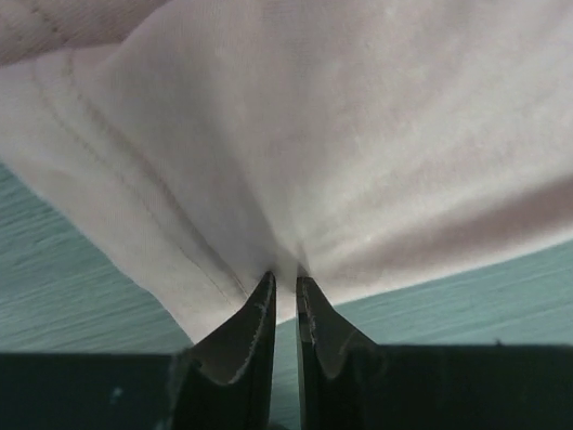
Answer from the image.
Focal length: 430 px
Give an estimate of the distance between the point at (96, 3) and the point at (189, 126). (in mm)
about 30 mm
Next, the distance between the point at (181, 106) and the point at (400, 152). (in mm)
about 57 mm
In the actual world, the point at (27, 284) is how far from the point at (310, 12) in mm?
about 126 mm
